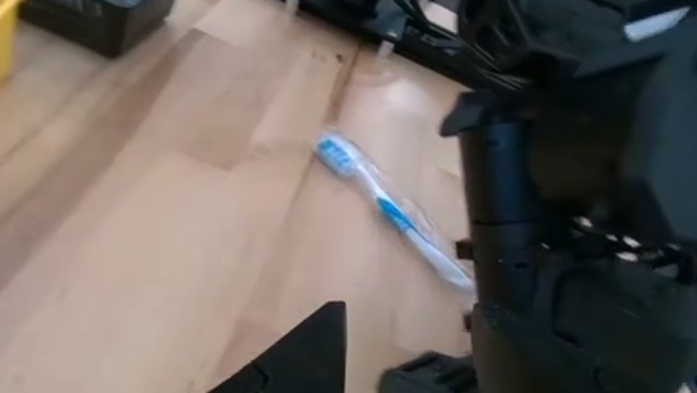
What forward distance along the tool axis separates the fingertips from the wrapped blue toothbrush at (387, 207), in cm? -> 25.4 cm.
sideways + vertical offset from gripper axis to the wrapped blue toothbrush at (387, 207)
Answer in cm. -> Right 0.3 cm, then down 4.3 cm.
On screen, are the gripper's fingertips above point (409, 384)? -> Yes.
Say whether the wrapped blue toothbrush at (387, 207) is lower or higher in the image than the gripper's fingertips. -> Higher.
